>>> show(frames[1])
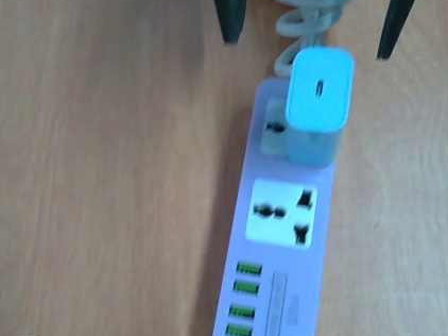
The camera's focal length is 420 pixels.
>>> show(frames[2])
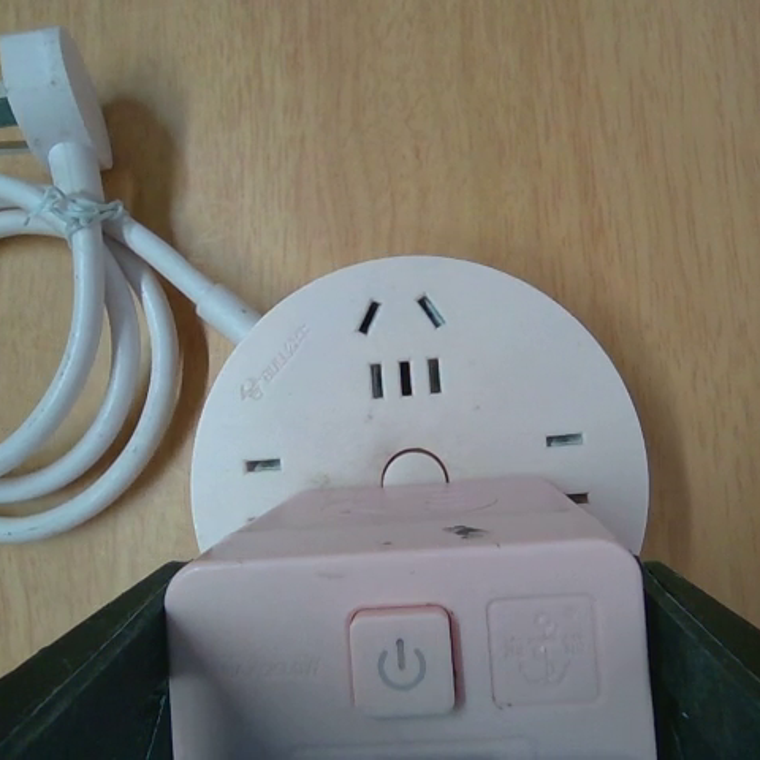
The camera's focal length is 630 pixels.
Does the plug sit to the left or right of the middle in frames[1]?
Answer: right
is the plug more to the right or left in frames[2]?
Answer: left
